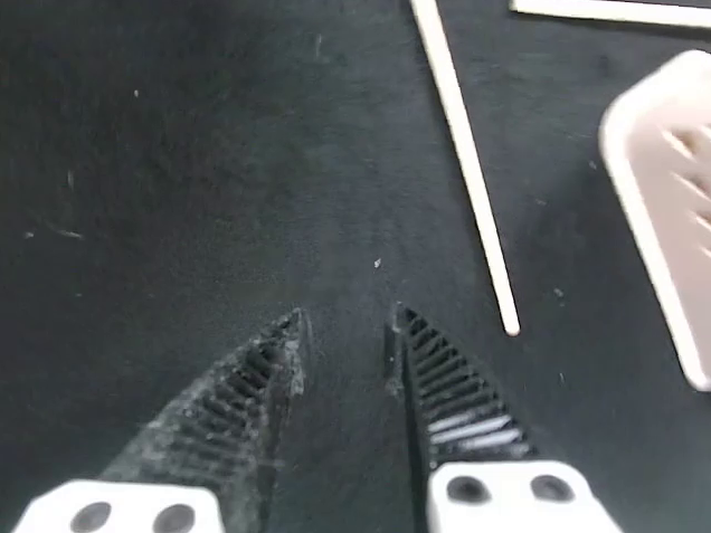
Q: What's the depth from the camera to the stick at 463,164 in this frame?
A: 7.1 inches
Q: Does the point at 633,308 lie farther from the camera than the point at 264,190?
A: yep
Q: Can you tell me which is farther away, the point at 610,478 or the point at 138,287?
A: the point at 610,478
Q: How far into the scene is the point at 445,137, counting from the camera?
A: 7.0 inches
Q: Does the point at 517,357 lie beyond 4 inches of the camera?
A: yep
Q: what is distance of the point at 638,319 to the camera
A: 8.8 inches
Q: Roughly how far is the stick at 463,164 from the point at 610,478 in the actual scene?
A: 6.5 inches
